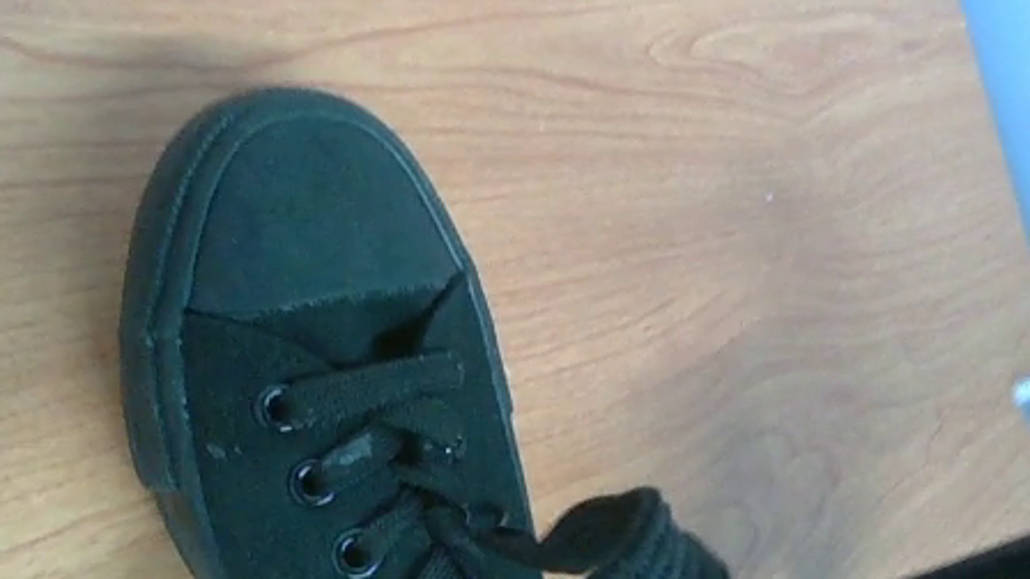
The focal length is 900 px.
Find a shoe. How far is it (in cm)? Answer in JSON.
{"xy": [318, 396], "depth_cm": 17.8}
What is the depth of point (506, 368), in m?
0.271
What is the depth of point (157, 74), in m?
0.216
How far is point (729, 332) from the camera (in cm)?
34.6
